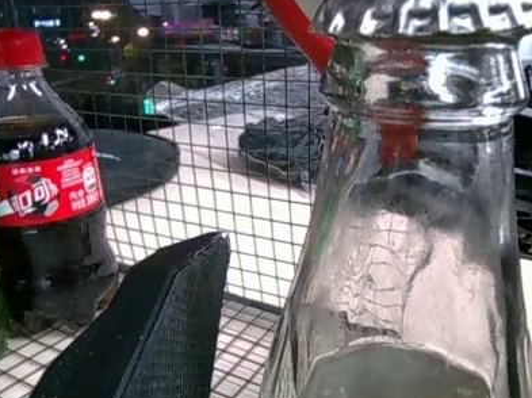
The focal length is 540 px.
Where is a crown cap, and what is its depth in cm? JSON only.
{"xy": [432, 6], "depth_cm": 7.1}
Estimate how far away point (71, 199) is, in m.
0.270
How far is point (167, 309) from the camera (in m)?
0.072
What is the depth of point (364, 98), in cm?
7.9
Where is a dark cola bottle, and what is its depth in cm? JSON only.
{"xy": [42, 225], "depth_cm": 26.5}
